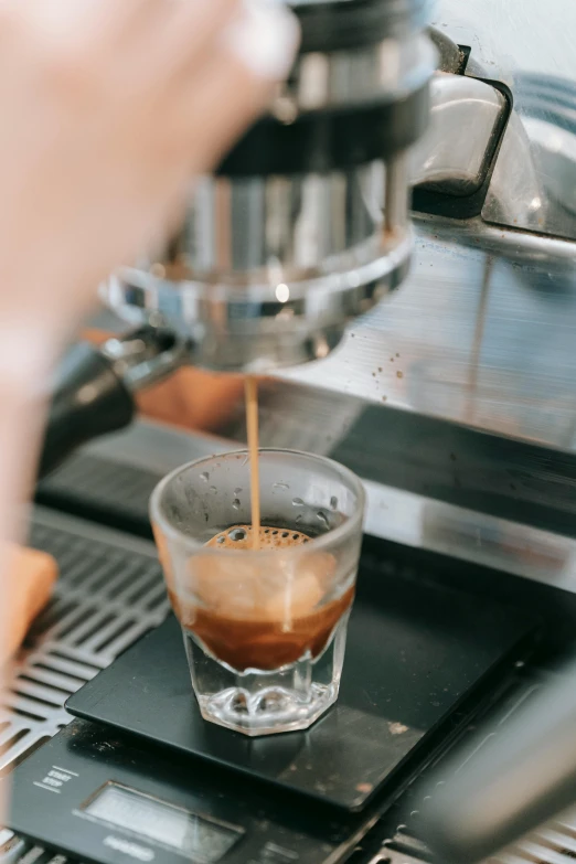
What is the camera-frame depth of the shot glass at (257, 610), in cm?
75.1
